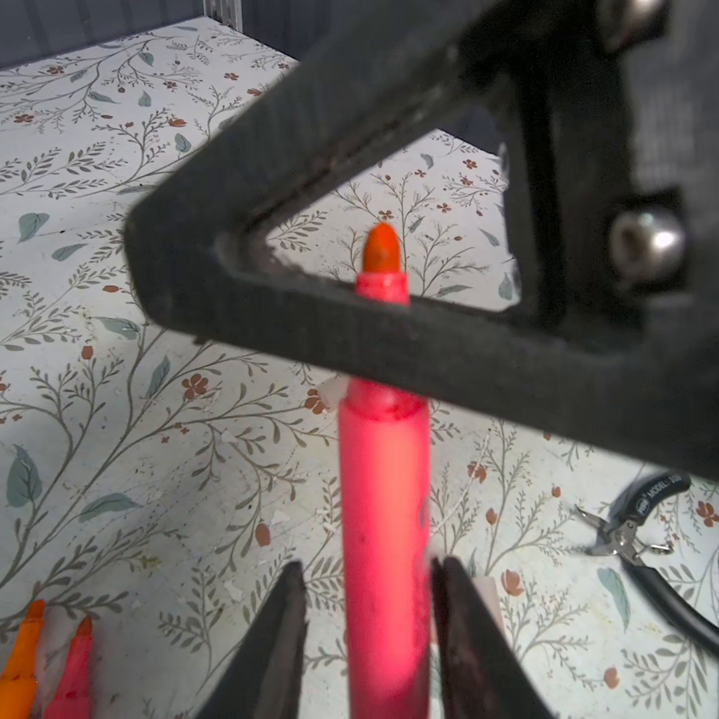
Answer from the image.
Operator: Up or down, going by the wrist camera, to point the end effector at the orange pen at x=11, y=696?
Robot: down
Operator: What lateral offset separates the orange pen at x=11, y=696 from the gripper's fingertips (centimetres)? Digits only. Positive means right.
Robot: -13.3
Operator: remaining end effector advance to the orange pen at x=11, y=696 (centimetres)? Digits only.
Robot: 2.7
